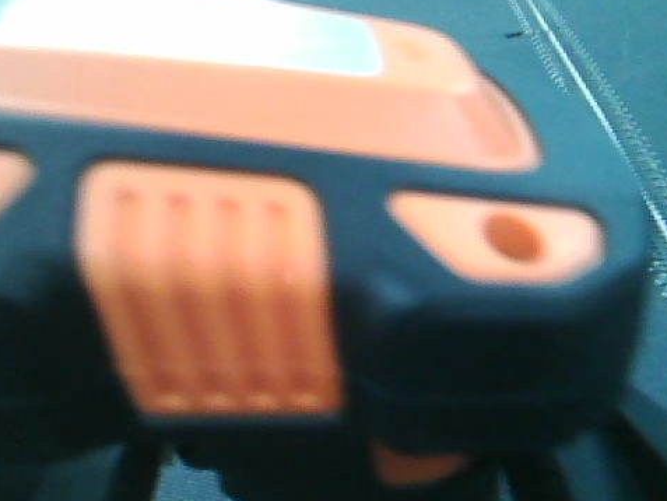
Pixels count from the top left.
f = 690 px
**Question:** Say the depth of the spot at (332, 459).
A: 5 in B: 1 in C: 2 in D: 3 in
**Answer:** D

**Question:** How far back from the lens is the spot at (621, 81)?
A: 16 in B: 34 in
**Answer:** A

**Question:** Distance between the spot at (593, 49) and the spot at (305, 46) please
A: 171 in B: 78 in C: 36 in D: 17 in
**Answer:** D

**Question:** Report the depth value at the spot at (253, 323). Give it in inches. Roughly is fine.
**Answer:** 2 in.

**Question:** distance camera the spot at (305, 46)
Give it in inches. Roughly is fine.
**Answer:** 3 in.

**Question:** How far into the scene is the spot at (593, 49), counting from the camera?
A: 17 in B: 5 in C: 9 in
**Answer:** A

**Question:** Between the spot at (332, 459) and the spot at (621, 81), what's the distance?
A: 30 in B: 15 in
**Answer:** B

